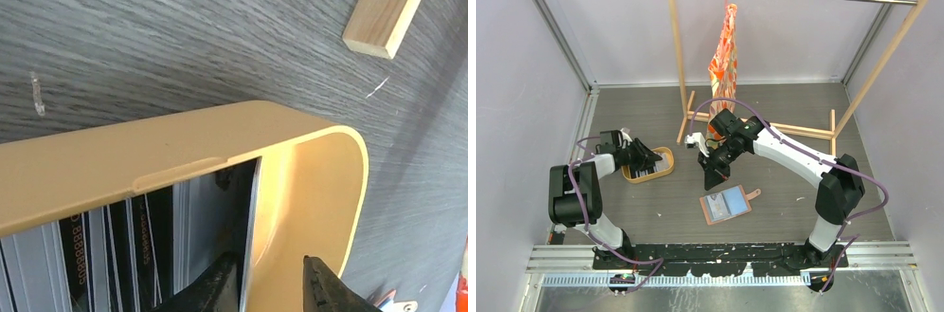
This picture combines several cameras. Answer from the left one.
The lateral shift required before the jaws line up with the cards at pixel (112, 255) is 42 mm to the left.
